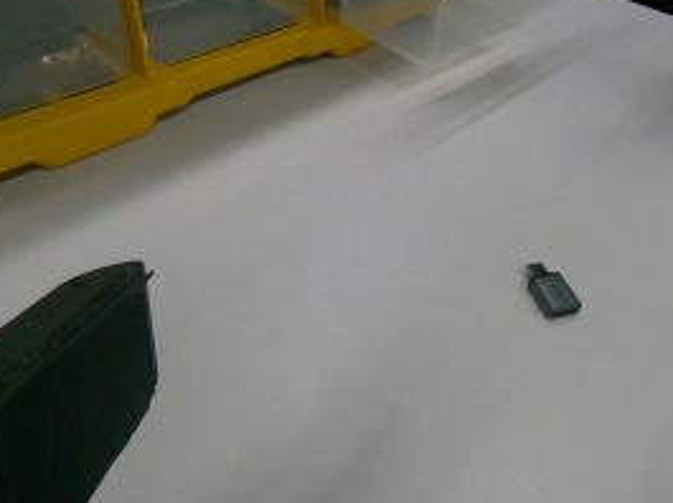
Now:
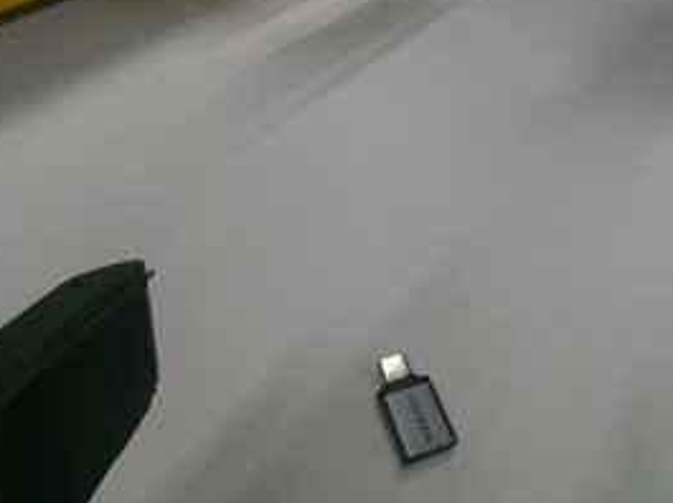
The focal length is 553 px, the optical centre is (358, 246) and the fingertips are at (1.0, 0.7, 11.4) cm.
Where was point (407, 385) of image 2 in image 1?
[546, 275]
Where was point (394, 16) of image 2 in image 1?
[504, 82]
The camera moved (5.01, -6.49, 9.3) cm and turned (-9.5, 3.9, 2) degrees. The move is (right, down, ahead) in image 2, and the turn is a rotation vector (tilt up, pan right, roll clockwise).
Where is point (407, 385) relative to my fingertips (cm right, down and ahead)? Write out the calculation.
In image 1: (546, 275)
Lens distortion: small
Corrected for the turn = (546, 275) rotated by (9.5, -3.9, -2) degrees = (505, 177)
Shift in y = 177 - 385 = -208 px
Pixels from centre = 177 - 246 = -69 px
Depth = (focal length * move down - pixels from centre * move ahead) / shift = (553 * (-6.49) - (-69) * 9.3) / (-208) = (-3588.97 - (-641.7)) / (-208) = -2947.27 / (-208) = 14.2 cm
Right of the camera = (x - centre x) * depth / focal length = (407 - 358) * 14.2 / 553 = 1.3 cm
Down from the camera = (y - centre y) * depth / focal length = (385 - 246) * 14.2 / 553 = 3.6 cm
From the fingertips = (right, down, depth) - fingertips = (1.3, 3.6, 14.2) - (1.0, 0.7, 11.4) = (0.3, 2.9, 2.8) cm
Between the fingers? no
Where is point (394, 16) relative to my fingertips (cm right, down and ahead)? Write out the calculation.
In image 1: (504, 82)
Lens distortion: small
Corrected for the turn = (504, 82) rotated by (9.5, -3.9, -2) degrees = (465, -25)
Shift in x = 465 - 394 = 71 px
Pixels from centre = 465 - 358 = 107 px
Depth = (focal length * move right - pixels from centre * move ahead) / shift = (553 * 5.01 - 107 * 9.3) / 71 = (2770.53 - 995.1) / 71 = 1775.43 / 71 = 25.0 cm
Right of the camera = (x - centre x) * depth / focal length = (394 - 358) * 25.0 / 553 = 1.6 cm
Down from the camera = (y - centre y) * depth / focal length = (16 - 246) * 25.0 / 553 = -10.4 cm
From the fingertips = (right, down, depth) - fingertips = (1.6, -10.4, 25.0) - (1.0, 0.7, 11.4) = (0.6, -11.1, 13.6) cm
Between the fingers? no
